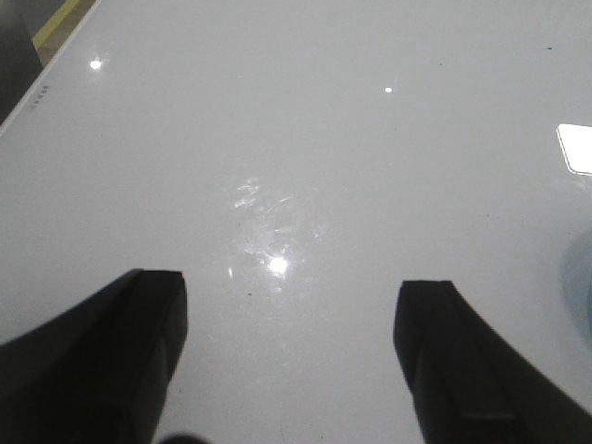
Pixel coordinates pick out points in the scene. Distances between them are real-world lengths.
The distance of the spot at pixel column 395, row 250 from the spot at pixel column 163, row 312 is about 33 centimetres.
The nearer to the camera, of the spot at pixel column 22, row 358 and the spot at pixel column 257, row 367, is the spot at pixel column 22, row 358.
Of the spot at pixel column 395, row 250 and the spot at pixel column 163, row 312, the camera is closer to the spot at pixel column 163, row 312.
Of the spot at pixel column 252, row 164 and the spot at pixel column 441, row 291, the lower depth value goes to the spot at pixel column 441, row 291.
